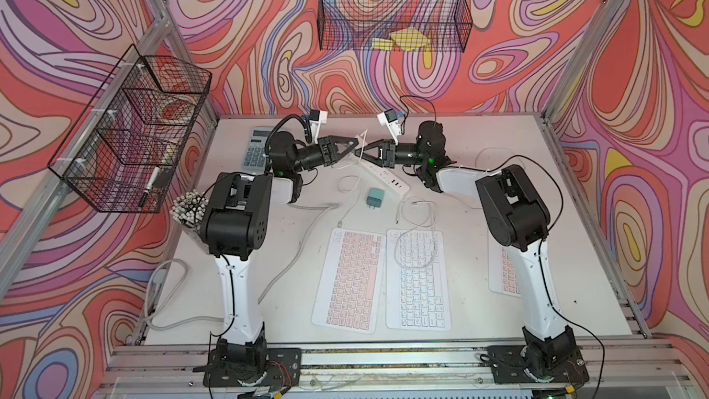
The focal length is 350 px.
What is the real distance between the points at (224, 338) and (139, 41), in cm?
72.1
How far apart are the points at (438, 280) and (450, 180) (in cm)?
27.0
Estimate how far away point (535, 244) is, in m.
0.622
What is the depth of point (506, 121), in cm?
125.5
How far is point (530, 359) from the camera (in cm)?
67.9
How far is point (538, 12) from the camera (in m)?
0.987
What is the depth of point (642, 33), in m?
0.846
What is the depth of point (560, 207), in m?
0.604
